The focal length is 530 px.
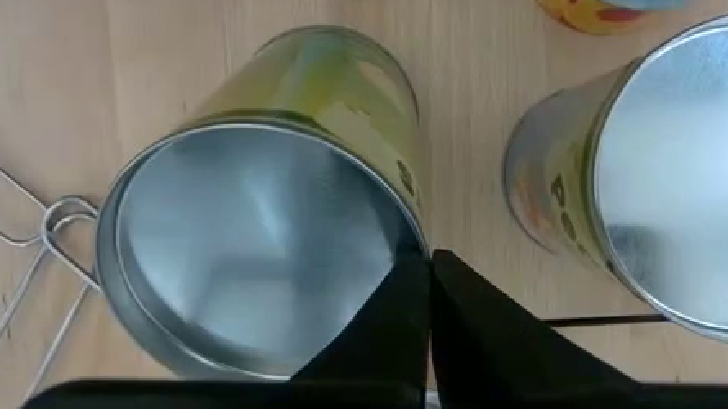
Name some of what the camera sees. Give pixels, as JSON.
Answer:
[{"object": "yellow-green can", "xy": [393, 229]}]

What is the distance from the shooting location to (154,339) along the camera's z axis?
0.416 feet

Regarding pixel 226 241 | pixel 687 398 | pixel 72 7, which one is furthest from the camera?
pixel 72 7

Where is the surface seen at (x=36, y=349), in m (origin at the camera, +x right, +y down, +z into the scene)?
(-0.161, 0.071, 0.266)

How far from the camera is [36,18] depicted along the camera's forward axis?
25.8 centimetres

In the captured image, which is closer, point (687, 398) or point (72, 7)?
point (687, 398)

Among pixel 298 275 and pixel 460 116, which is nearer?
pixel 298 275

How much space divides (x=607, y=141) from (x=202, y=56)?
203 millimetres

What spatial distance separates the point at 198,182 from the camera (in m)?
0.123

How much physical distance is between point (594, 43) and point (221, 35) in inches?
6.59

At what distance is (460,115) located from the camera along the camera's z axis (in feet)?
0.669

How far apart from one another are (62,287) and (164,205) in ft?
0.582

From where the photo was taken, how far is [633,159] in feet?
0.349

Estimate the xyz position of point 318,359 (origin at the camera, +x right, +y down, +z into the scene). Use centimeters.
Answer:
(-0.5, 1.9, 6.5)

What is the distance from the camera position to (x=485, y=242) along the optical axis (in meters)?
0.205

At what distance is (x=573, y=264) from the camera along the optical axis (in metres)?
0.209

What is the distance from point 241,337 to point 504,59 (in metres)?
0.141

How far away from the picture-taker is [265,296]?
0.128m
